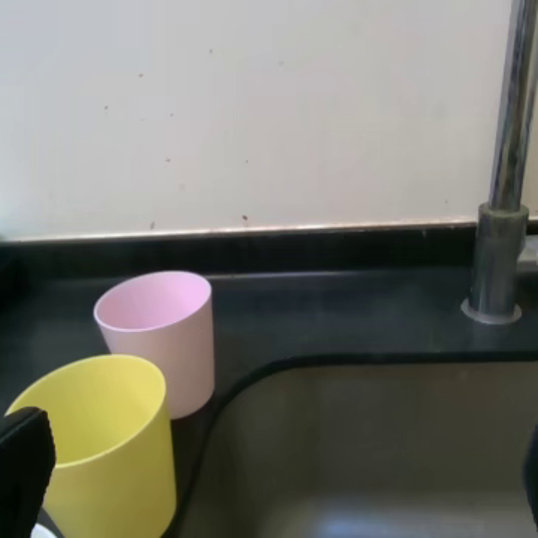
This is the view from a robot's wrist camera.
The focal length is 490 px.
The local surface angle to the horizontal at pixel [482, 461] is 11 degrees.
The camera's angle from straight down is 62 degrees.
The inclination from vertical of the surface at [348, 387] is 47 degrees.
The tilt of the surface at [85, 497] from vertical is 1 degree.
